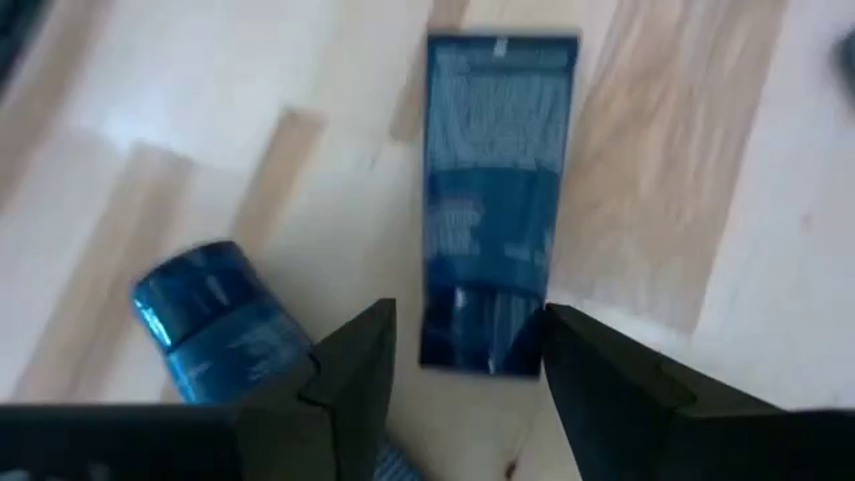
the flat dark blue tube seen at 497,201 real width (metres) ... 0.033
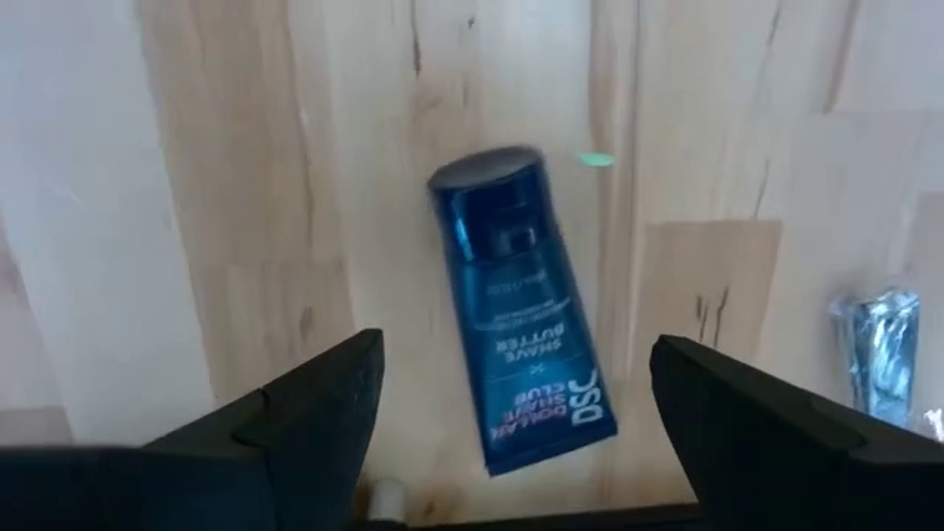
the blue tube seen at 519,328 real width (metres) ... 0.034
